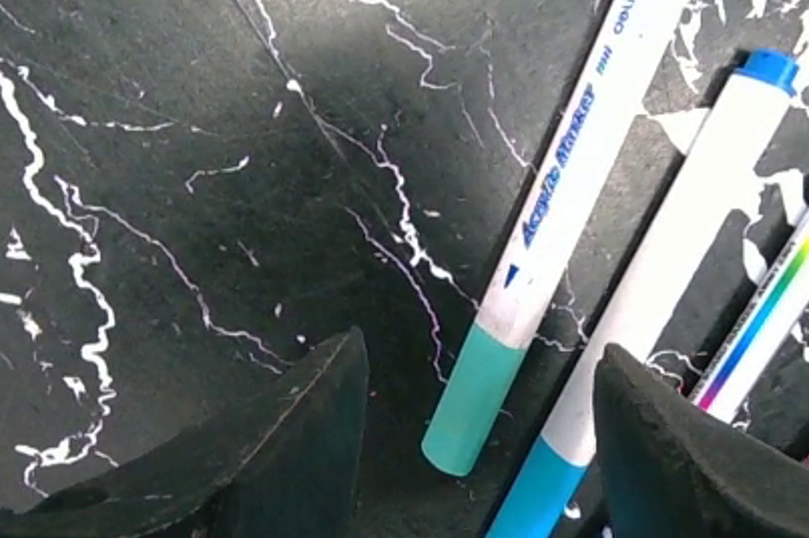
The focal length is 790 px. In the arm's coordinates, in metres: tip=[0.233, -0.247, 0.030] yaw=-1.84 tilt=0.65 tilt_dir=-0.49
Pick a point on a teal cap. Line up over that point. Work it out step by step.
Teal cap: pixel (484, 374)
Going straight down, the gripper lands at: (467, 338)
Error right in the picture ~ 0.004 m
Error up in the picture ~ -0.007 m
Picture right, in the arm's axes = (cos(yaw), sin(yaw)) = (cos(-1.84), sin(-1.84)) = (-0.266, -0.964)
Picture up, in the arm's axes = (-sin(yaw), cos(yaw)) = (0.964, -0.266)
Move = error right * picture right + error up * picture up = 0.004 * (-0.266, -0.964) + (-0.007) * (0.964, -0.266) = (-0.008, -0.002) m
Target = tip + move = (0.233, -0.247) + (-0.008, -0.002) = (0.225, -0.249) m
Length of the move = sqrt((-0.008)**2 + (-0.002)**2) = 0.008 m
Already lined up (within 0.02 m)? 0.008 < 0.02, so yes
